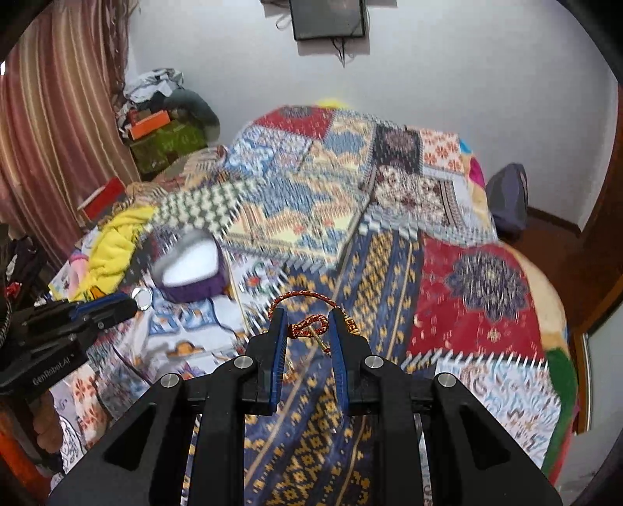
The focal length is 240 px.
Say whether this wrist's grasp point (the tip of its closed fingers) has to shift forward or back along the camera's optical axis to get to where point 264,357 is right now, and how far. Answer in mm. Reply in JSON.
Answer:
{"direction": "back", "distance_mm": 46}

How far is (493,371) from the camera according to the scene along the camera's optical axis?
0.130 meters

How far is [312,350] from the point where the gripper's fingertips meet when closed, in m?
0.103

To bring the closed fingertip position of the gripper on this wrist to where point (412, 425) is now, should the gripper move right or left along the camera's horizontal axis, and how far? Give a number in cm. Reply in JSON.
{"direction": "right", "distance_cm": 2.8}

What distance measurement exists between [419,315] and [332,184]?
0.303 meters

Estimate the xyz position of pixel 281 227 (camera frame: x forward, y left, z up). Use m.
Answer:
(0.310, 0.028, 0.038)

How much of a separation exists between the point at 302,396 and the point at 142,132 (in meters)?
1.710

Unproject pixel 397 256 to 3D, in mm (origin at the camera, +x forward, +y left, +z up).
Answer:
(260, -107, 1)

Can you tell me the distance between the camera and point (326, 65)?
1.064 meters

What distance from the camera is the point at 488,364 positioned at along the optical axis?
0.137m

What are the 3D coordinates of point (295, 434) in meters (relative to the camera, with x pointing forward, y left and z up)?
(0.162, 0.007, -0.148)

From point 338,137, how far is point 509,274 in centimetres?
60.3

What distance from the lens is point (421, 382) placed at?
66mm

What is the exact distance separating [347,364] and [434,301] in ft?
0.638

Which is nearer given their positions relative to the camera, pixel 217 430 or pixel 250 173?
pixel 217 430

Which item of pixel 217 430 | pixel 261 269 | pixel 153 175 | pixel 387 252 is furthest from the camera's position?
pixel 153 175

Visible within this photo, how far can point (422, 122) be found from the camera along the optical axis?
1.124m

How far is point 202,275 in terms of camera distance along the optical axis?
26.5 cm

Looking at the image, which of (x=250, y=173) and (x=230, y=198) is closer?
(x=230, y=198)

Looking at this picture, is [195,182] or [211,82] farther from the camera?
[211,82]

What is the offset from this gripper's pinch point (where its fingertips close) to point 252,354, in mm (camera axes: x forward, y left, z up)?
(-44, 21, 0)

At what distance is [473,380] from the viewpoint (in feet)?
0.434

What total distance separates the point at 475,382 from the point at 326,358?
0.451 feet

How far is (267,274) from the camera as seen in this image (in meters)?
0.287

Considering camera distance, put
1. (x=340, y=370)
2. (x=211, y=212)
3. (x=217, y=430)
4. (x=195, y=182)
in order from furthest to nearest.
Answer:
1. (x=195, y=182)
2. (x=211, y=212)
3. (x=340, y=370)
4. (x=217, y=430)

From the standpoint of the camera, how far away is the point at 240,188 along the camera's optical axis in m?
0.391

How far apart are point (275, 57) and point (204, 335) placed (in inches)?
61.36
